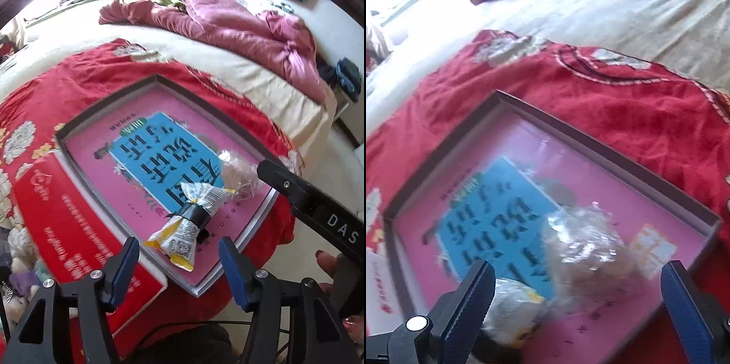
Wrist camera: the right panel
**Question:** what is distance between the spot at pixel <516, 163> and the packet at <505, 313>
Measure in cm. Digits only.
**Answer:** 16.3

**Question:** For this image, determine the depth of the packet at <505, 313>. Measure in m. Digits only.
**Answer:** 0.167

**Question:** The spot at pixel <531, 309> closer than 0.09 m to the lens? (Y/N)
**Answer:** N

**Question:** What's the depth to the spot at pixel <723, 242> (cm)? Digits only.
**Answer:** 15.7

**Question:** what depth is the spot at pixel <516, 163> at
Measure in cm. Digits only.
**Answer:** 29.4

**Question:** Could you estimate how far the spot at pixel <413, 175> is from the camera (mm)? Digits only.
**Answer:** 340

